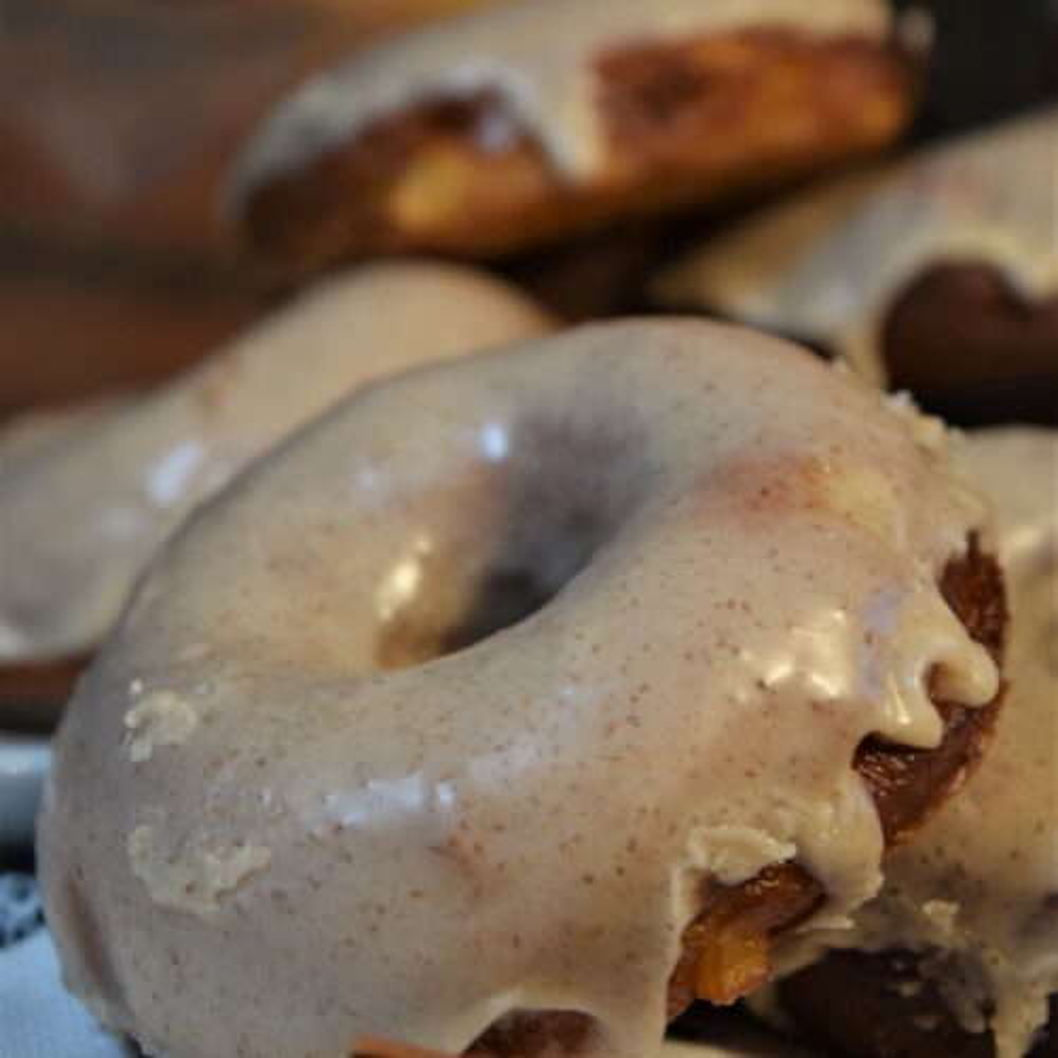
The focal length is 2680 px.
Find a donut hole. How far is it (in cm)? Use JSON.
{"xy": [504, 544], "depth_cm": 23.0}
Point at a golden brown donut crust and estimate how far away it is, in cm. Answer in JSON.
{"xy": [648, 157], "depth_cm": 30.0}
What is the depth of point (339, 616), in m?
0.224
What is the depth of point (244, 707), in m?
0.207
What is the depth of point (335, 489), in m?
0.230
